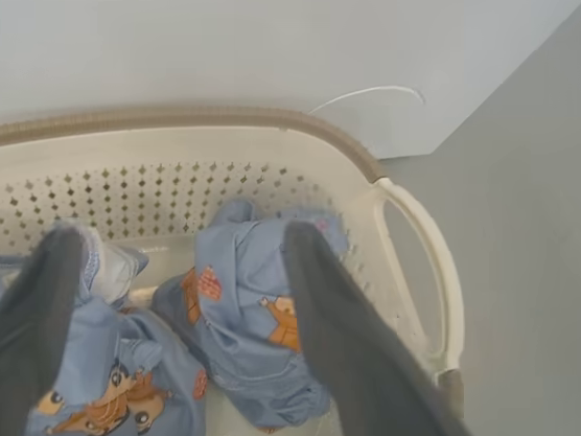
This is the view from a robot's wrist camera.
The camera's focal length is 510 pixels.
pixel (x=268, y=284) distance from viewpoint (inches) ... 12
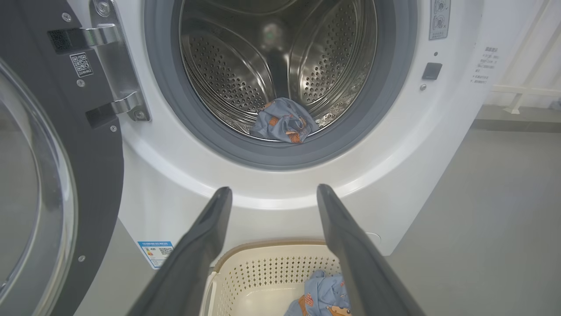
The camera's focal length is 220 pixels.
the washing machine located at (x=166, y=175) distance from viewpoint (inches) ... 13
